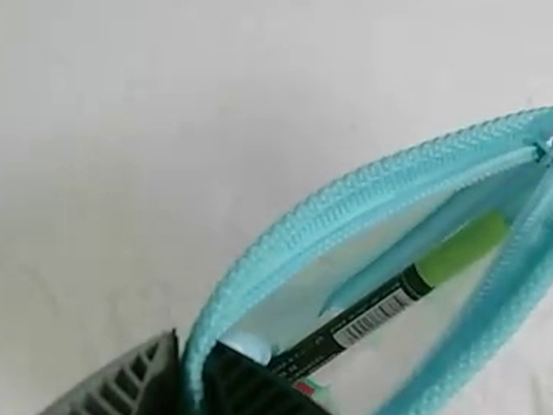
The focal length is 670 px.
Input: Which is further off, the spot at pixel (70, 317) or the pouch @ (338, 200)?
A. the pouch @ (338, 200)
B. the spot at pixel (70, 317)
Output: B
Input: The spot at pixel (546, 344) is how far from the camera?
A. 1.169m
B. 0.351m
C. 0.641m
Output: B
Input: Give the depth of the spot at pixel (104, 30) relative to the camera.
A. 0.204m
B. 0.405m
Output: B
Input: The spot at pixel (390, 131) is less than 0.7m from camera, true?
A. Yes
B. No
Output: A
